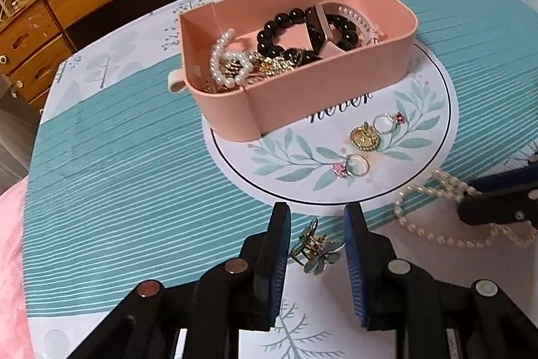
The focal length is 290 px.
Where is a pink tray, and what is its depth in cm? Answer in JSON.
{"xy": [328, 88], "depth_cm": 19.5}
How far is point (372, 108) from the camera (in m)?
0.209
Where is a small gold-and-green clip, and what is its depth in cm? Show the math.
Location: (314, 248)
Endpoints: (300, 265), (328, 236)
Size in pixels = √((328 - 300)² + (265 - 236)²) = 40 px
Physical size ≈ 2.3 cm
Distance from the camera = focal length · physical size / size in pixels = 290 · 2.3 / 40 = 16.7 cm
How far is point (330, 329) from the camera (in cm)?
13.1
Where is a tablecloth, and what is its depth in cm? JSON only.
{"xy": [126, 178], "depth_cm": 19.2}
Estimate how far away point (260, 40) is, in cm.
24.2
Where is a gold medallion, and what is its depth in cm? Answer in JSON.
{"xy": [364, 137], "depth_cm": 19.3}
